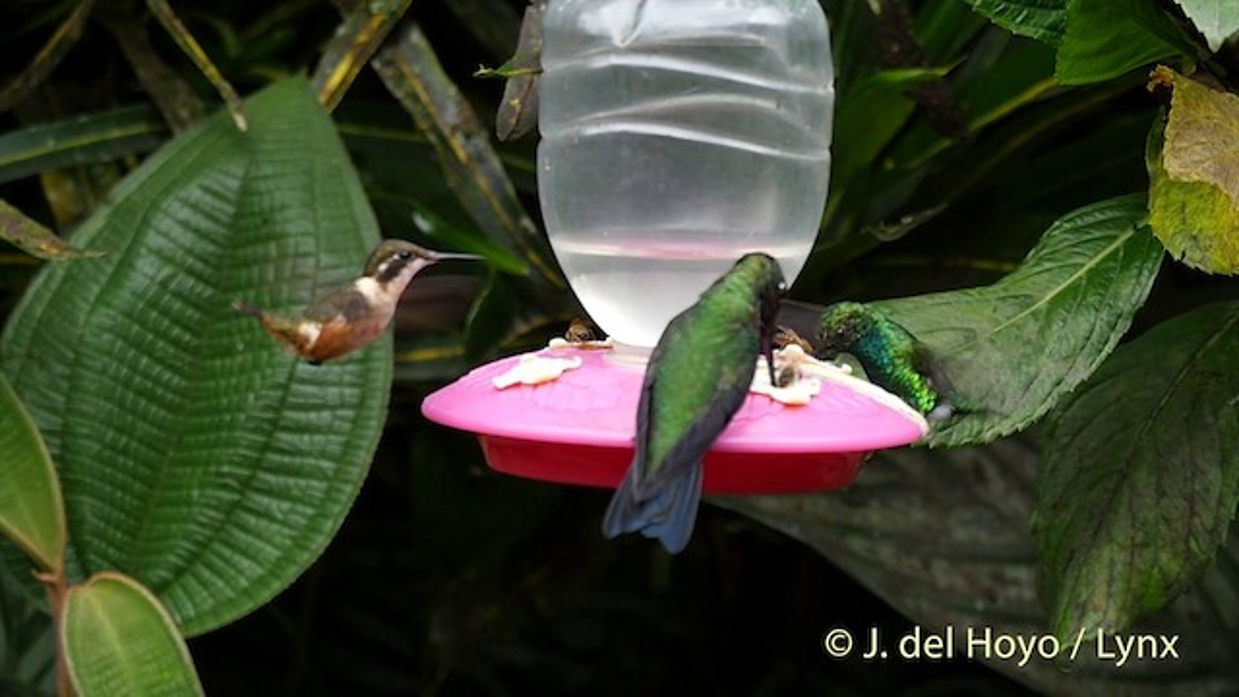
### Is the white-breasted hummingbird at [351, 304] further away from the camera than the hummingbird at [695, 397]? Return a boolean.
true

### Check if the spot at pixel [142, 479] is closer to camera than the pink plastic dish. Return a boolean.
false

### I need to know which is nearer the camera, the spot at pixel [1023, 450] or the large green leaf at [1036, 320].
the large green leaf at [1036, 320]

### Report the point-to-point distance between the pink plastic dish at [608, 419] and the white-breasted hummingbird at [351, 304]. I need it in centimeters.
15 centimetres

